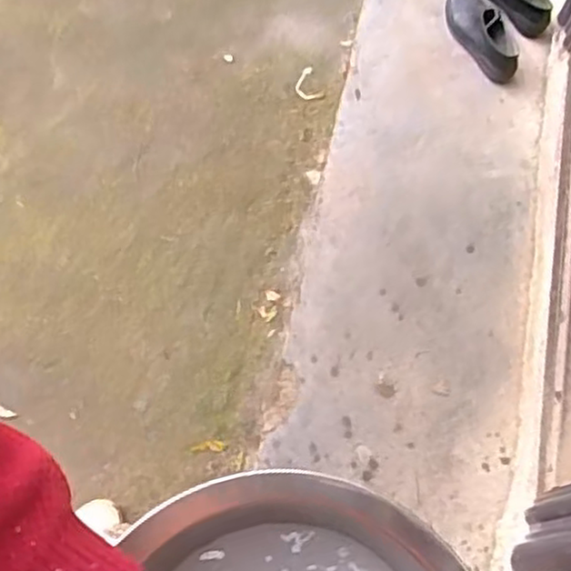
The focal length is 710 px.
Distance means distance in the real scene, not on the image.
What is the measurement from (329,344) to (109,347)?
0.40 meters

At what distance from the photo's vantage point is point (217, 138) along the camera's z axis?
1470 mm

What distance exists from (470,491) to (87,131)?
998 millimetres

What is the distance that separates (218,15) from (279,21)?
141mm

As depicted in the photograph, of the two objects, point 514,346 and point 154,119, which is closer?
point 514,346

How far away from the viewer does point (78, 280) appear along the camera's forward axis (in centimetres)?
133.5

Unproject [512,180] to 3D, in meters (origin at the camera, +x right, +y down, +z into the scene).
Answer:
(0.452, -0.209, 1.408)

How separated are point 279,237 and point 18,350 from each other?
0.53 metres

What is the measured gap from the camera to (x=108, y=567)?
366mm

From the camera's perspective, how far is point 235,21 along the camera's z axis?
5.279 feet

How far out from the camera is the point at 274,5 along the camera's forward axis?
162.8 cm

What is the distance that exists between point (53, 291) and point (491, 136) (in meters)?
0.93

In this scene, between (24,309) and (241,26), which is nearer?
(24,309)

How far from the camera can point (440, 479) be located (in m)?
1.18

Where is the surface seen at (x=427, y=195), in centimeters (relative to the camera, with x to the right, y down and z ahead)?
(28.2, -17.9, 140.1)

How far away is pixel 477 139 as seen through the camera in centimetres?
145.0

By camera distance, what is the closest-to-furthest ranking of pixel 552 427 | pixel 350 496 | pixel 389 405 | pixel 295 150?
pixel 350 496 → pixel 552 427 → pixel 389 405 → pixel 295 150

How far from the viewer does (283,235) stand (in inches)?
54.35

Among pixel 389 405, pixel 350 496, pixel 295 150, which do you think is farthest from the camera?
pixel 295 150

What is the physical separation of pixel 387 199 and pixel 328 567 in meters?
0.94

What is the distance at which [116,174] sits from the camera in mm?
1410

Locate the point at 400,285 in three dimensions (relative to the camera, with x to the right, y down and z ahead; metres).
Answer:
(0.213, 0.001, 1.316)

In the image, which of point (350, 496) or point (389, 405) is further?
point (389, 405)
